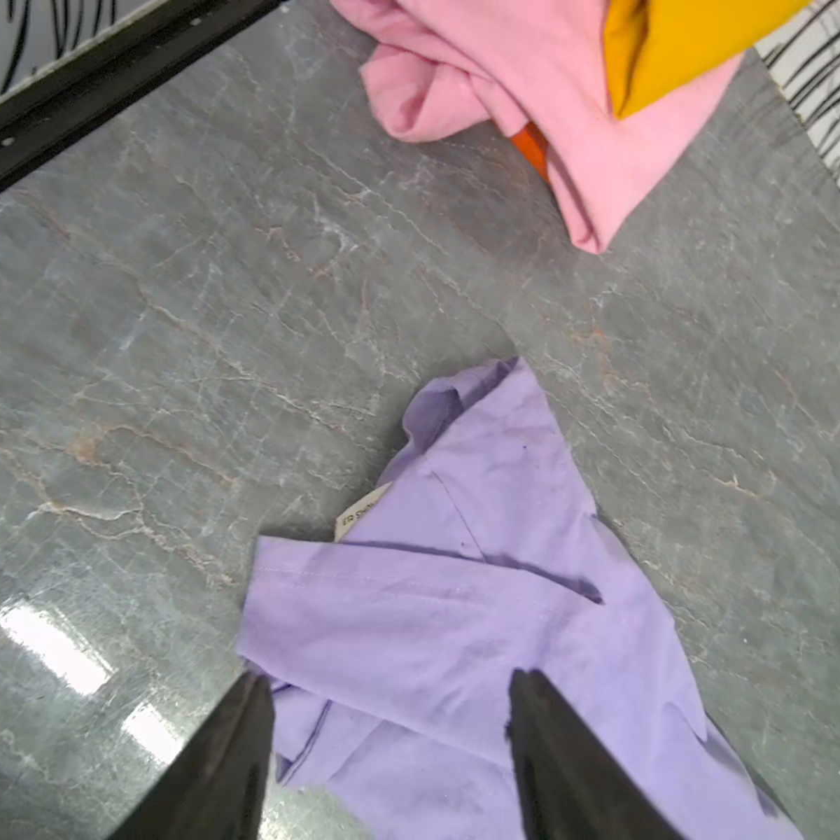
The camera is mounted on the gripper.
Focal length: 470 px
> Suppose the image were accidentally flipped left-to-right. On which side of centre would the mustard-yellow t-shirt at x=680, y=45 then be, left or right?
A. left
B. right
A.
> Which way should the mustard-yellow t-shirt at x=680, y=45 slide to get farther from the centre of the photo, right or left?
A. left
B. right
B.
